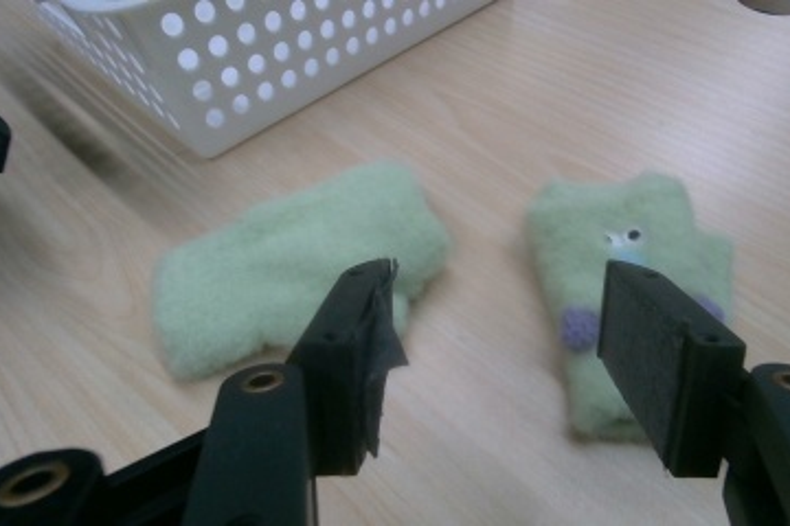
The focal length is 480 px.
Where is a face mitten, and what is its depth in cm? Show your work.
Pixel: (246, 279)
Edges: (154, 300), (447, 234)
Span in pixels = √((447 − 154)² + (300 − 234)²) = 300 px
Real span ≈ 11.5 cm
Distance = focal length × real span / span in pixels = 480 × 11.5 / 300 = 18.4 cm
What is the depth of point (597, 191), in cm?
20.0
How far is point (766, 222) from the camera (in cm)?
22.5
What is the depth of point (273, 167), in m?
0.249
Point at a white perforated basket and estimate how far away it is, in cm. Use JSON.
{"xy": [220, 62], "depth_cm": 22.2}
